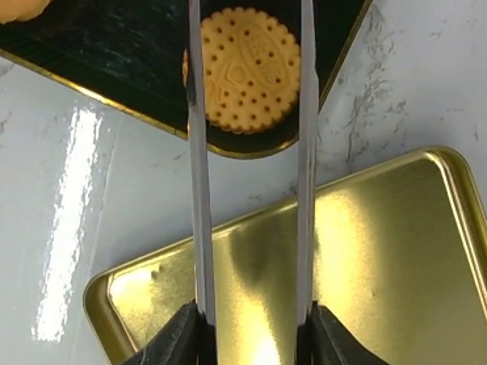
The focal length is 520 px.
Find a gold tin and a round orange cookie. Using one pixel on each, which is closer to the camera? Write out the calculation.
Gold tin: at (408, 272), depth ≈ 23.5 cm
Round orange cookie: at (251, 50), depth ≈ 19.9 cm
Depths: 19.9 < 23.5
Answer: round orange cookie
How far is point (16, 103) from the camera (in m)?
0.217
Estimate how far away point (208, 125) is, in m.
0.208
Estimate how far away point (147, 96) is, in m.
0.208
